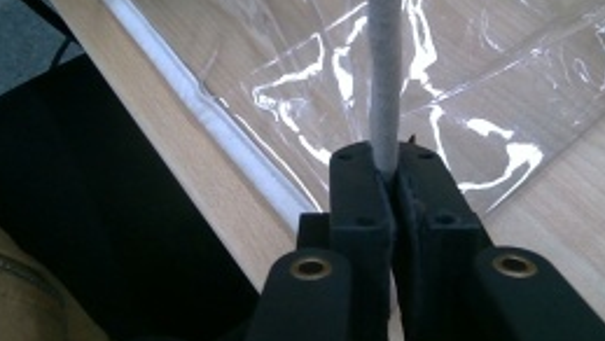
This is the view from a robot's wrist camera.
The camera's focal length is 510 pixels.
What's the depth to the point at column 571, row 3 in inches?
7.6 inches
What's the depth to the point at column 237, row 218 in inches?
7.1 inches
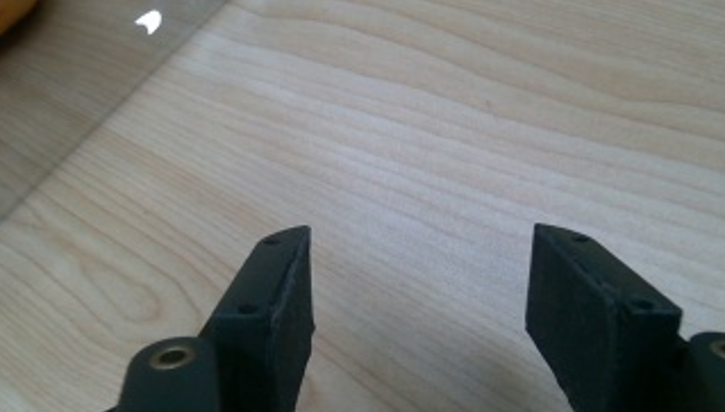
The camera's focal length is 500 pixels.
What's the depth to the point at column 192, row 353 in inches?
2.6 inches
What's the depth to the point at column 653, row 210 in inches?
5.2 inches
